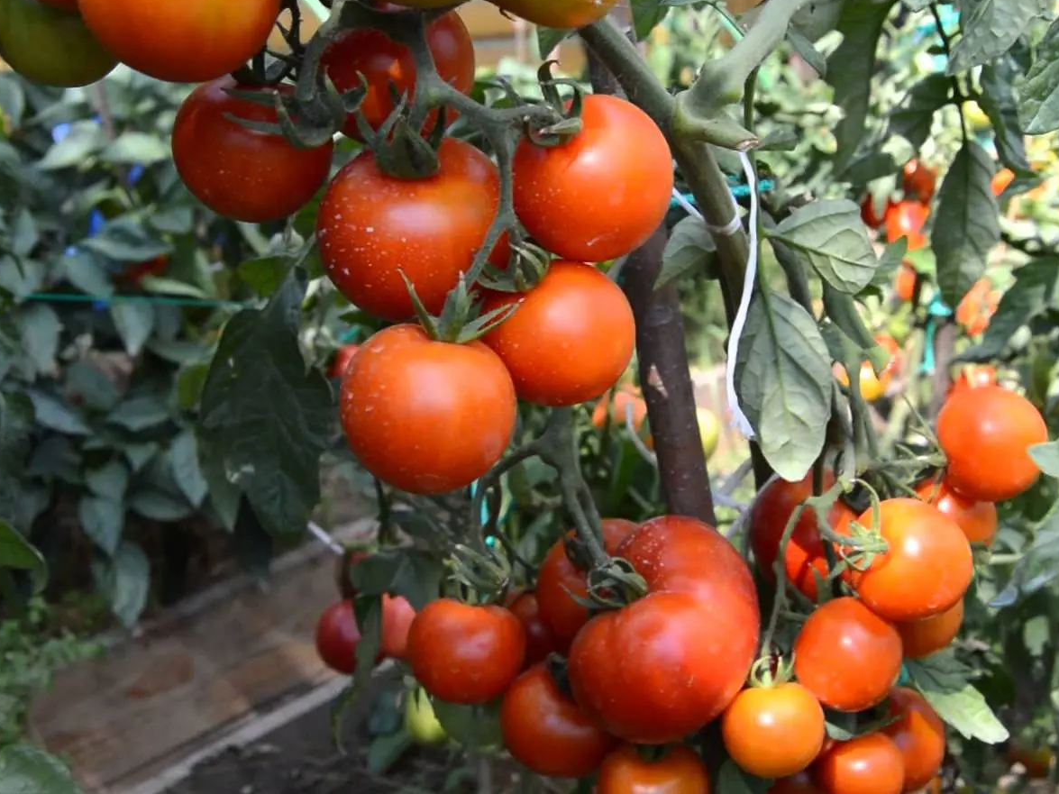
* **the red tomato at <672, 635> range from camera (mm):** 656
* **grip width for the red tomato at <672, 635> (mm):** 61
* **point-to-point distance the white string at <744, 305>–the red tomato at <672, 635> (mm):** 128
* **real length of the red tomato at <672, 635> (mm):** 88
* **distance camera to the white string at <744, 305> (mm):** 663
